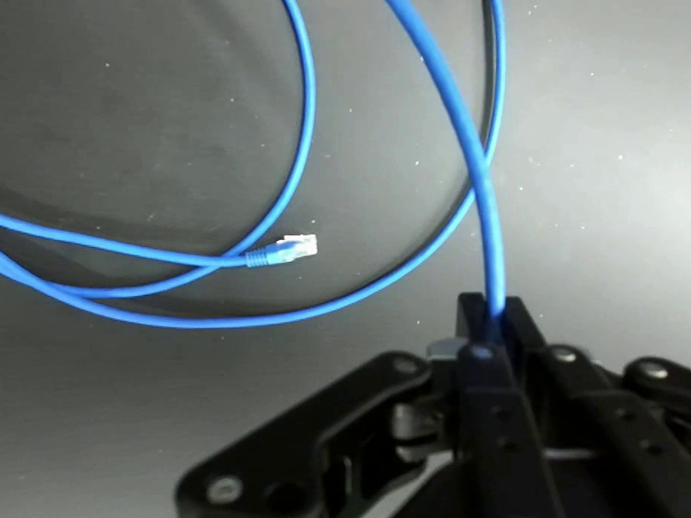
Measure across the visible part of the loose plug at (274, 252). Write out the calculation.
Physical span ~ 4.4 cm
Opposite edges: (244, 260), (316, 241)
Span in pixels = sqrt((316 - 244)**2 + (260 - 241)**2) = 74 px
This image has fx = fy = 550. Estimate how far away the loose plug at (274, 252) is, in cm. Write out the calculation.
Distance from the camera = focal length * physical span / span in pixels = 550 * 4.4 / 74 = 32.7 cm
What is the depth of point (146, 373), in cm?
33.5
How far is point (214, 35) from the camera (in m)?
0.298
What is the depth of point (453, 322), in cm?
36.3
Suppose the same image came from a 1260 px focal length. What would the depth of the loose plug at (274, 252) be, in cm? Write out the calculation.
Distance from the camera = focal length * physical span / span in pixels = 1260 * 4.4 / 74 = 74.9 cm
